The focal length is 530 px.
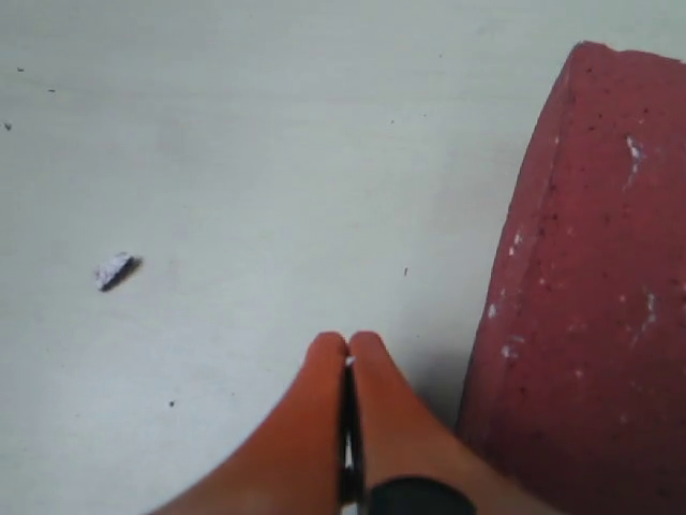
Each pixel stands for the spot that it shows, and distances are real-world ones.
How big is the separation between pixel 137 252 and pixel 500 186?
0.412 feet

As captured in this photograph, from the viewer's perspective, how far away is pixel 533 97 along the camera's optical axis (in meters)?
0.189

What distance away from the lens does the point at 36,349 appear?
17.3 centimetres

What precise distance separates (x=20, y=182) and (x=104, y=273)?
52mm

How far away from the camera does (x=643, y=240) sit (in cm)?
11.3

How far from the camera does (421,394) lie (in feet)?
0.522

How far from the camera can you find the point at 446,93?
193 millimetres

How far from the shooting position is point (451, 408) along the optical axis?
0.515 feet

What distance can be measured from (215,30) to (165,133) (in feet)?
0.159

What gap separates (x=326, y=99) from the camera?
0.645 feet

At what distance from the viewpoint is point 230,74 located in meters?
0.204

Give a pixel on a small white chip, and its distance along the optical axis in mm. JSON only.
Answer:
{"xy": [113, 271], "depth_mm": 179}

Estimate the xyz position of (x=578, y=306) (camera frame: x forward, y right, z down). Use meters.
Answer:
(0.110, 0.049, 0.015)

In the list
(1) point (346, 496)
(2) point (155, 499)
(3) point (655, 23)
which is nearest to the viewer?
(1) point (346, 496)

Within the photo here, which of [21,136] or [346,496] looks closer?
[346,496]

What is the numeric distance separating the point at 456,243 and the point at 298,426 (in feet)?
0.354

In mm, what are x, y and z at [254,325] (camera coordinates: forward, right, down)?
(170, -28, 30)

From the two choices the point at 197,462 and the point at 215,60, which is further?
the point at 215,60
